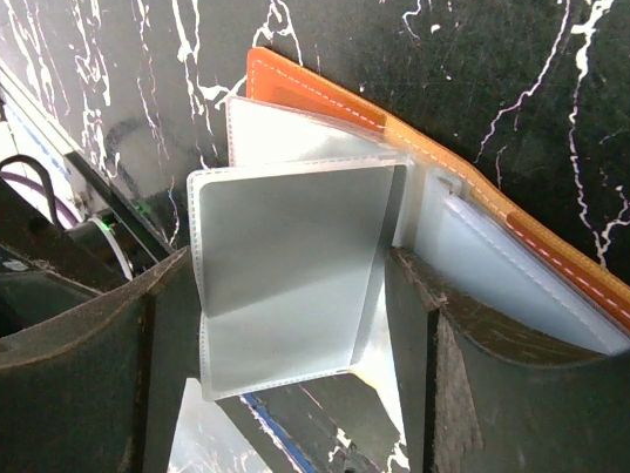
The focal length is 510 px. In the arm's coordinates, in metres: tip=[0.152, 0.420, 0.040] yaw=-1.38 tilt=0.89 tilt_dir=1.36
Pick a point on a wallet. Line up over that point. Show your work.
Wallet: at (340, 186)
Where the gripper would land: (292, 256)
Error right in the image ≈ 0.015 m
Error up in the image ≈ 0.030 m
Image right, in the arm's axes = (cos(yaw), sin(yaw)) = (cos(-1.38), sin(-1.38)) = (0.190, -0.982)
Image up, in the arm's axes = (-sin(yaw), cos(yaw)) = (0.982, 0.190)
Move = error right * image right + error up * image up = 0.015 * (0.190, -0.982) + 0.030 * (0.982, 0.190) = (0.032, -0.009) m
Goal = tip + move = (0.152, 0.420) + (0.032, -0.009) = (0.184, 0.411) m
Distance to move = sqrt(0.032^2 + (-0.009)^2) = 0.033 m
Lined up before the move (within 0.02 m)? 0.033 >= 0.02, so no
